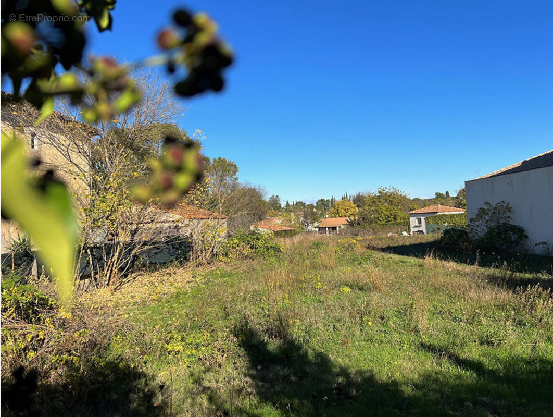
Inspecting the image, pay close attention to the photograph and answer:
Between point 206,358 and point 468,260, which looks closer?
point 206,358

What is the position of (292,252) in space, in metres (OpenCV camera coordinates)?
(0.66, 1.75, 12.87)

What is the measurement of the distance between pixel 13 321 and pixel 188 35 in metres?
4.17

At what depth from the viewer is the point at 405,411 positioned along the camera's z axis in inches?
106

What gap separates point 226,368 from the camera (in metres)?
3.64

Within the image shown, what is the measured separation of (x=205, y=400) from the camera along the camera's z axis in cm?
303

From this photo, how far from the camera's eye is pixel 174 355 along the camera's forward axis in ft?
12.8

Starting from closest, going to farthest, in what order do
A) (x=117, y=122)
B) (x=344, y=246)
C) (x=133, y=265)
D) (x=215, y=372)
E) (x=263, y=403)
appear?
(x=117, y=122), (x=263, y=403), (x=215, y=372), (x=133, y=265), (x=344, y=246)

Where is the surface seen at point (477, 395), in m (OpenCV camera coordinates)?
(1.83, 1.70, 2.90)

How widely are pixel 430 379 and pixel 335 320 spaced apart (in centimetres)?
180

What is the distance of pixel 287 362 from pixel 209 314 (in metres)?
2.05

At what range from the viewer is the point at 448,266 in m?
8.75

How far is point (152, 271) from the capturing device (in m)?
9.36

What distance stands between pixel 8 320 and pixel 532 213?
14.1m

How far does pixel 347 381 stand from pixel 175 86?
3514 mm

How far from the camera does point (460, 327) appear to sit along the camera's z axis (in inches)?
173

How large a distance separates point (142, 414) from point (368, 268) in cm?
678

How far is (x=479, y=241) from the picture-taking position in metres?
12.2

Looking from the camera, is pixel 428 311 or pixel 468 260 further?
pixel 468 260

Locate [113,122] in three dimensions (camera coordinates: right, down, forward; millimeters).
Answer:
(-375, -197, 735)

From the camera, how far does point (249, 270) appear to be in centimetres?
983

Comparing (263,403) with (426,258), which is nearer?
(263,403)

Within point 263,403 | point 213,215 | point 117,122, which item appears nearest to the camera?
point 117,122
